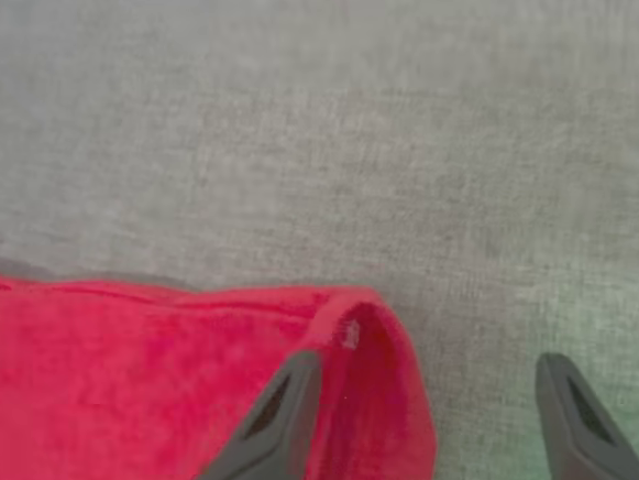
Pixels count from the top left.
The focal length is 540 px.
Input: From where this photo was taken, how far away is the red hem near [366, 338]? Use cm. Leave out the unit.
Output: 11.8
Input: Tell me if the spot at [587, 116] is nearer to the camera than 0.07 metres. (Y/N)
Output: N
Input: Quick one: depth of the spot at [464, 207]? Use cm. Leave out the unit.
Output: 13.0
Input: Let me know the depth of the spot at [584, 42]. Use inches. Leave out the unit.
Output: 5.4
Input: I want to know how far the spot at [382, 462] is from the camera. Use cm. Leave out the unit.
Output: 11.3
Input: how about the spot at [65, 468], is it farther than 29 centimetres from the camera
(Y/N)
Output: N
